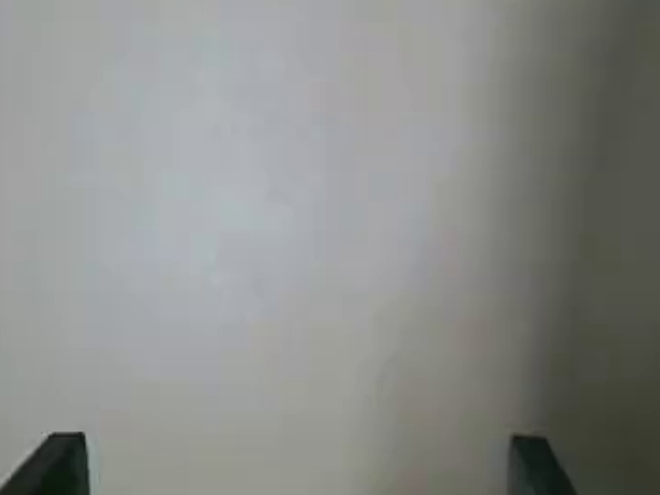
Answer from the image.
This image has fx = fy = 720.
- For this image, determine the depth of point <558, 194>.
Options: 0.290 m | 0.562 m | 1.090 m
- 0.562 m
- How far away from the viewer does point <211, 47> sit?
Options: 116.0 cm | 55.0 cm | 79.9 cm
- 55.0 cm
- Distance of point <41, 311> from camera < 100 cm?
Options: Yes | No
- Yes
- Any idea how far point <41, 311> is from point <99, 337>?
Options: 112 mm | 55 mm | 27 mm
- 55 mm
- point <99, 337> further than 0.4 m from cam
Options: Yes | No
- Yes
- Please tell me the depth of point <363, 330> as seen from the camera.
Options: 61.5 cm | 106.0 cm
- 61.5 cm
